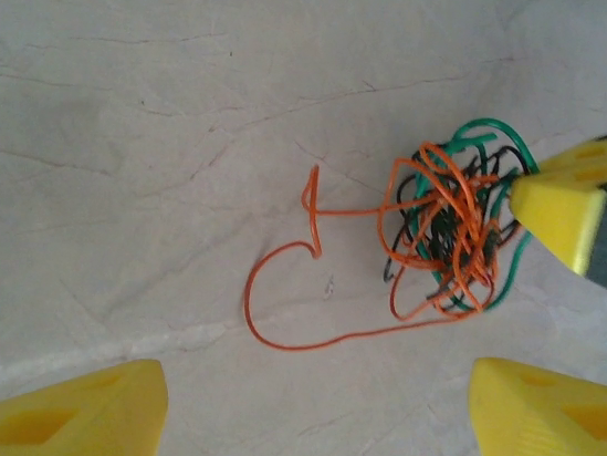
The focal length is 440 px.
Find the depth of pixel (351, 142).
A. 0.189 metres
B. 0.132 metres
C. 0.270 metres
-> A. 0.189 metres
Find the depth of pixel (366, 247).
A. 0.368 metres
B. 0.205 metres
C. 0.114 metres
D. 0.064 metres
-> B. 0.205 metres
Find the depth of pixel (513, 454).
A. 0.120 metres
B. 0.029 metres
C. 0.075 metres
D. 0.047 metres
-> C. 0.075 metres
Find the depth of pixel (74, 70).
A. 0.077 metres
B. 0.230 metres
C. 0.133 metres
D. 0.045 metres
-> C. 0.133 metres
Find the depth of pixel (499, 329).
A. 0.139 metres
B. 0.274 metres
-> B. 0.274 metres
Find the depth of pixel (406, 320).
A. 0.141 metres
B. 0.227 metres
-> B. 0.227 metres
